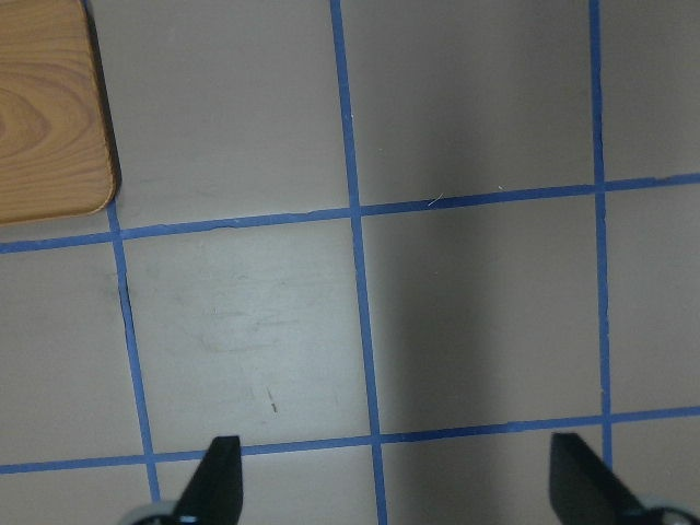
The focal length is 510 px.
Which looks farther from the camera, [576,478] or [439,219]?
[439,219]

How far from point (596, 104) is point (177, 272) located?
442 mm

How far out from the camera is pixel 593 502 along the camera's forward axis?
11.9 cm

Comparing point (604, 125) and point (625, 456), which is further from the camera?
point (625, 456)

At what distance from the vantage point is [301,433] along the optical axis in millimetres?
530

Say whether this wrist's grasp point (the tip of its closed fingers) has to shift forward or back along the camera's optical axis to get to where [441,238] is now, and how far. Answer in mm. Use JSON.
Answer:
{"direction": "forward", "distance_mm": 342}

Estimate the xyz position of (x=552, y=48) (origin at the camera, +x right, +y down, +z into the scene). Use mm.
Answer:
(188, -202, 479)

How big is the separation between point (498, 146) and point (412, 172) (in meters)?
0.086

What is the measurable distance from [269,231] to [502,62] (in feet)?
0.907

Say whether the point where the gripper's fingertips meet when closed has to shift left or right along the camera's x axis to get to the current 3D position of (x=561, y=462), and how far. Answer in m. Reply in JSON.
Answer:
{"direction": "right", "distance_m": 0.045}

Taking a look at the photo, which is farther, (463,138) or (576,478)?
(463,138)

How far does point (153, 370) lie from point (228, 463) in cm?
43.3

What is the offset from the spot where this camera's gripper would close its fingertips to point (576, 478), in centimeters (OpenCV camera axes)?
(4.4, -0.4, -3.3)

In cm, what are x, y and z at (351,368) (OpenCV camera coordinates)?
(-0.3, 11.0, 52.0)

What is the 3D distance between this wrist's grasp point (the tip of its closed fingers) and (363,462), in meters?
0.403

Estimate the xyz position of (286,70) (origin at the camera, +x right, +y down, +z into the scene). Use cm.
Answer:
(-6.6, -18.3, 48.4)

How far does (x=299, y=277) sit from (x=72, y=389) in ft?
0.875

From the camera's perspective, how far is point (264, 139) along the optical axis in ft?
1.615

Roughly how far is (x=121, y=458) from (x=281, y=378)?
193mm

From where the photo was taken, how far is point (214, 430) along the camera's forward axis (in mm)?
531

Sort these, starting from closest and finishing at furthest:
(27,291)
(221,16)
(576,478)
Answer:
(576,478)
(221,16)
(27,291)

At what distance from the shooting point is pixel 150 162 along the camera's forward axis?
49.6 centimetres

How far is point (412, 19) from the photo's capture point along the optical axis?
1.564 ft

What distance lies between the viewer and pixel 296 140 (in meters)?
0.492

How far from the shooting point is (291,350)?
1.702ft

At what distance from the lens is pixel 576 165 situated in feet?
1.614

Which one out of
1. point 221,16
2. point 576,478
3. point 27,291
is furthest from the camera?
point 27,291
